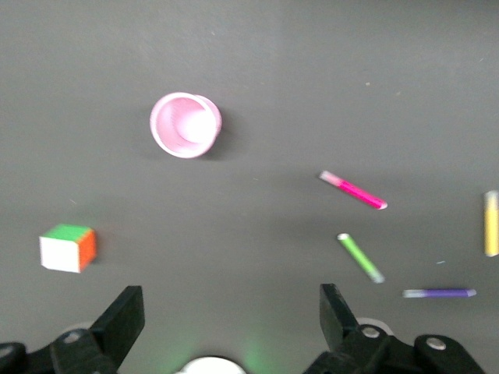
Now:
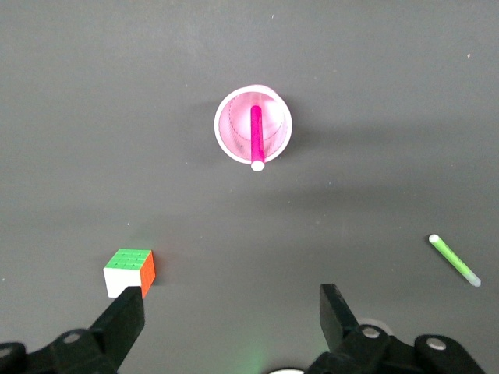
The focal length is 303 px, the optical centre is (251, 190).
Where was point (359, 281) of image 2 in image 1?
[279, 272]
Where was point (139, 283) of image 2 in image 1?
[75, 255]
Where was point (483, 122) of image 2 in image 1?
[381, 140]
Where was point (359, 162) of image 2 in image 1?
[281, 163]
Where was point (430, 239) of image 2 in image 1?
[339, 237]
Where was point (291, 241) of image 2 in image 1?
[220, 230]
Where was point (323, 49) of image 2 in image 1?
[253, 65]
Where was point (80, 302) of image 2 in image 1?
[16, 276]
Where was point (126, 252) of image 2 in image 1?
[66, 227]
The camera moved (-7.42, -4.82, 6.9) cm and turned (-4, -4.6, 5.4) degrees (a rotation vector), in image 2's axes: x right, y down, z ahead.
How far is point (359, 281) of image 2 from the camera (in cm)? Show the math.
Same point in image 1: (279, 272)
Lens distortion: small
With the camera's turn undone = (279, 272) rotated by (4, 4.6, -5.4) degrees = (310, 246)
Shift in x = 310 - 359 = -49 px
Pixels from centre = 310 - 251 = 59 px
Depth = (focal length * move right - pixels from centre * move ahead) / shift = (303 * (-7.42) - 59 * 6.9) / (-49) = (-2248.26 - 407.1) / (-49) = -2655.36 / (-49) = 54.2 cm
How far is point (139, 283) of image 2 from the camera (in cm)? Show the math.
Same point in image 1: (75, 255)
Lens distortion: small
With the camera's turn undone = (75, 255) rotated by (4, 4.6, -5.4) degrees = (114, 245)
Shift in y = 245 - 283 = -38 px
Pixels from centre = 245 - 190 = 55 px
Depth = (focal length * move down - pixels from centre * move ahead) / shift = (303 * (-4.82) - 55 * 6.9) / (-38) = (-1460.46 - 379.5) / (-38) = -1839.96 / (-38) = 48.4 cm
